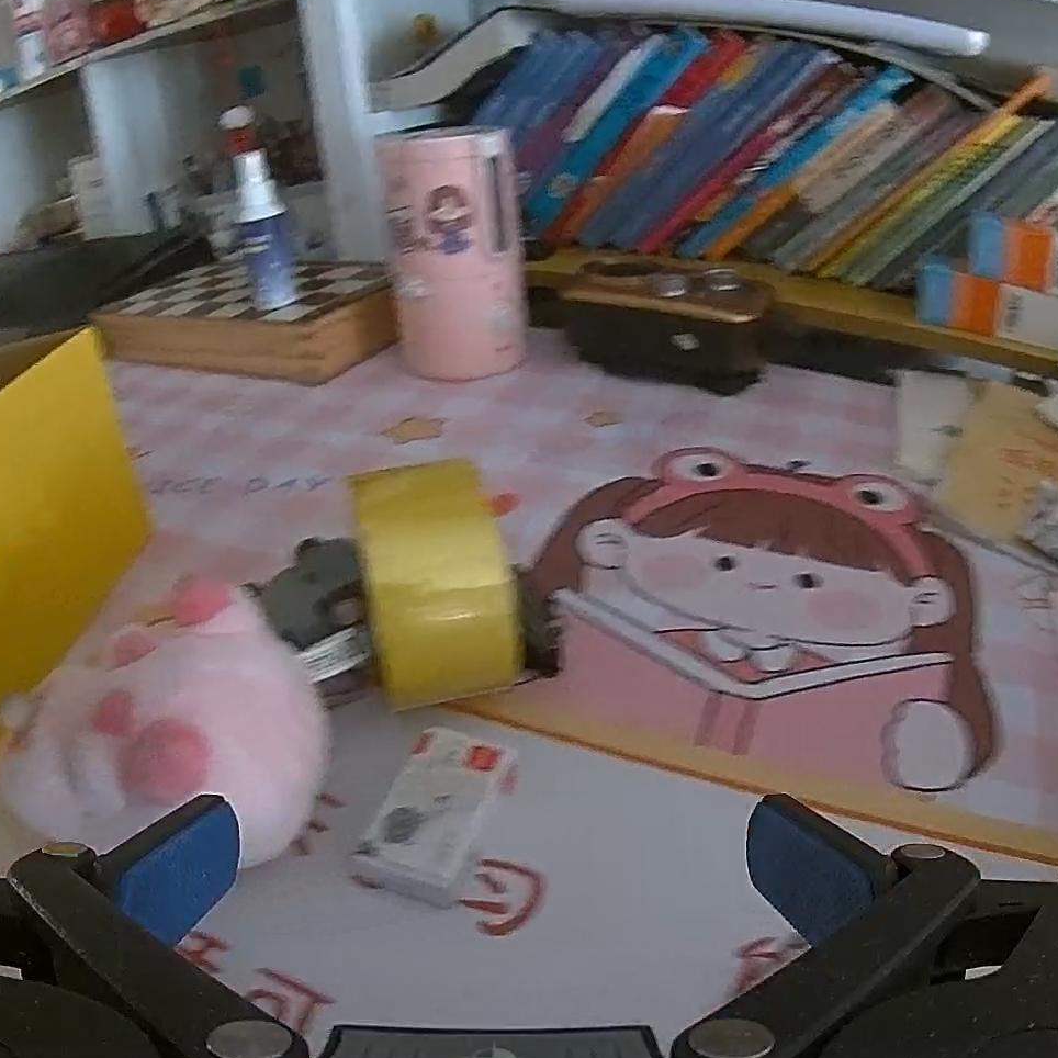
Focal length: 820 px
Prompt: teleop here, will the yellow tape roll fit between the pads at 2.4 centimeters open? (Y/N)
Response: N

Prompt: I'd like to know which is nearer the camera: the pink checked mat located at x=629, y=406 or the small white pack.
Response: small white pack

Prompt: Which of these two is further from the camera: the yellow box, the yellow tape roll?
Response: yellow box

